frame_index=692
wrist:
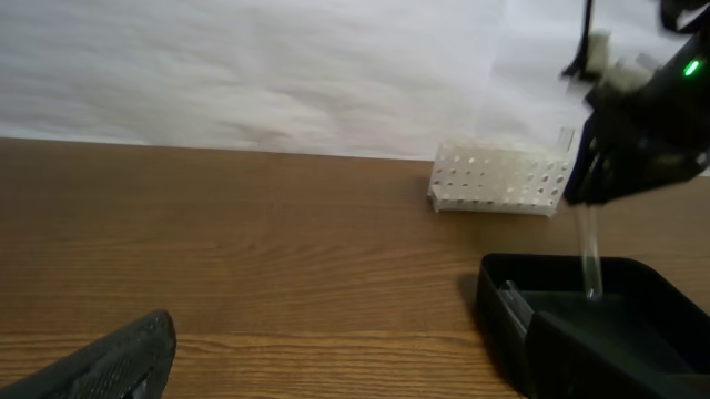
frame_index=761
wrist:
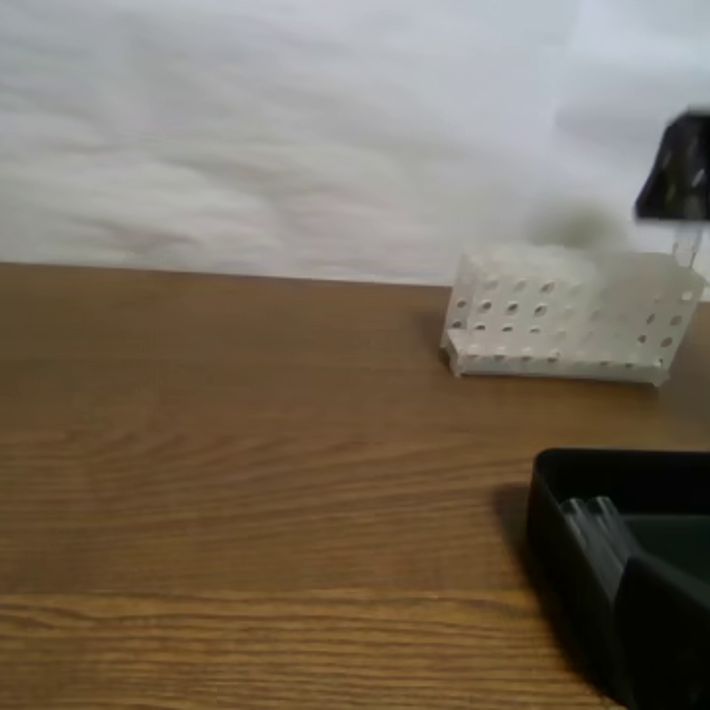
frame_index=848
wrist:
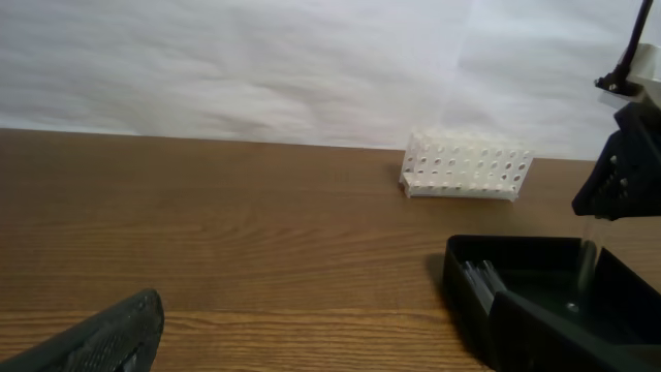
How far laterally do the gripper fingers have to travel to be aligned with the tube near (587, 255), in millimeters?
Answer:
254 mm right.
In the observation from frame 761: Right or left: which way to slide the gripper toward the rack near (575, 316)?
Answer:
Right.
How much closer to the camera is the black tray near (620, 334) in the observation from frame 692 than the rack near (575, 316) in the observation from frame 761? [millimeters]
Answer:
152 mm.
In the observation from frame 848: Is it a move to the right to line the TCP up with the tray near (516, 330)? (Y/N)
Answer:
Y.
